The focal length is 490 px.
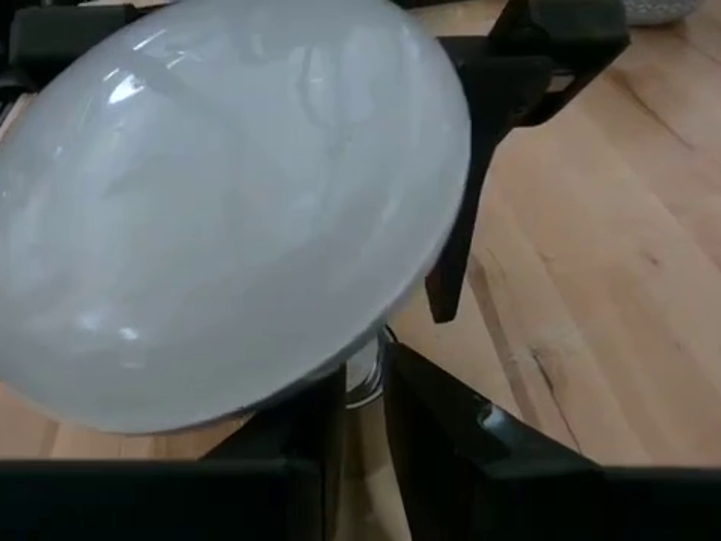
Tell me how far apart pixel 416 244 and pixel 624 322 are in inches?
8.39

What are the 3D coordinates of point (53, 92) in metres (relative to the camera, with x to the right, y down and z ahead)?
(-0.071, -0.041, 0.106)

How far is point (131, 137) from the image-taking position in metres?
0.093

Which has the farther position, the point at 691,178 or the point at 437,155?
the point at 691,178

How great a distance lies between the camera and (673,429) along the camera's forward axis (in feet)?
0.717

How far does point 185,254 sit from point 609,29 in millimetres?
135

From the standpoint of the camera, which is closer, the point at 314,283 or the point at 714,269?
the point at 314,283

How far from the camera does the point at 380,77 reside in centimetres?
9.4

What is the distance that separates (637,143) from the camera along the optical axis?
0.352 metres

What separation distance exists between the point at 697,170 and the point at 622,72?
0.128 m

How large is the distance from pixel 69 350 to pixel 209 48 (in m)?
0.068

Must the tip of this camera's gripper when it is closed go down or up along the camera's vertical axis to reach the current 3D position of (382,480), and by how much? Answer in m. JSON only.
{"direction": "down", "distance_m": 0.069}

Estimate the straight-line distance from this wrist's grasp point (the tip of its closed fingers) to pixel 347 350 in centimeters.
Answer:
3.1

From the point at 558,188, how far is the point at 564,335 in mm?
116

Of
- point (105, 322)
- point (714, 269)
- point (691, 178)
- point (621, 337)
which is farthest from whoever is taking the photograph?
point (691, 178)

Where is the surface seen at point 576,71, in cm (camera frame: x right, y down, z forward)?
(6.8, -6.4, 16.2)

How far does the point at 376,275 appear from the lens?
8.1 cm

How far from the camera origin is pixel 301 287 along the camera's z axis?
8.0 cm

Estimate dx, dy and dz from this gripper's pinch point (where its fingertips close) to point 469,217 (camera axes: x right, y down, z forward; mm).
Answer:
(31, -35, 39)

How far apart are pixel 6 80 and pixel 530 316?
0.542 meters

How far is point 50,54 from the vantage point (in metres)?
0.125

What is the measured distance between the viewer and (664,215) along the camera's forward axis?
30.4cm

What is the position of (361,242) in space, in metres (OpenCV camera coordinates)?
(0.000, -0.005, 0.082)

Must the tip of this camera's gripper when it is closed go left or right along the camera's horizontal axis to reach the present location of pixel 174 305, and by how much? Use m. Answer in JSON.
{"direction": "left", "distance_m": 0.032}

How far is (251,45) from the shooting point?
10.0 centimetres

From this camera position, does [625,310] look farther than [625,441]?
Yes

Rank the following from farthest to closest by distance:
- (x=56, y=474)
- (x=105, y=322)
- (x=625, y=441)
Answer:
(x=625, y=441)
(x=105, y=322)
(x=56, y=474)
